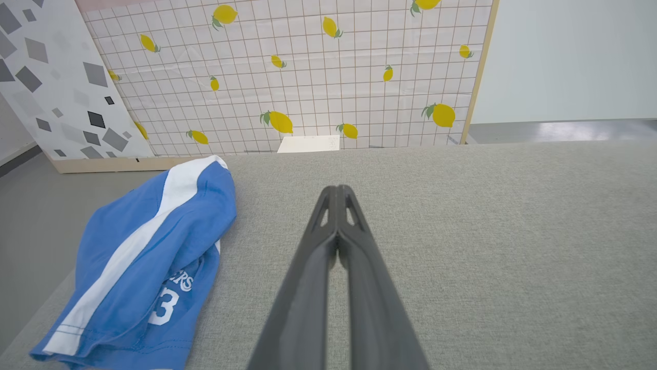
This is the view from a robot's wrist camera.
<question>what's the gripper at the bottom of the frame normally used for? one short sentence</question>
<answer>It is used to grasp and move objects.</answer>
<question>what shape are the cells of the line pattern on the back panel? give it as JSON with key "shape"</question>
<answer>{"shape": "square"}</answer>
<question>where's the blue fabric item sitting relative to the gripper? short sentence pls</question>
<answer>The blue fabric item is lying on the grey surface to the left of the gripper.</answer>
<question>What's the z-distance of the shorts at column 142, row 267 from the camera, in inches? Reply in plain English.</question>
<answer>8.3 inches.</answer>
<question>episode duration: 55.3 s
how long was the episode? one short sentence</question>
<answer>The episode lasted 55.3 s.</answer>
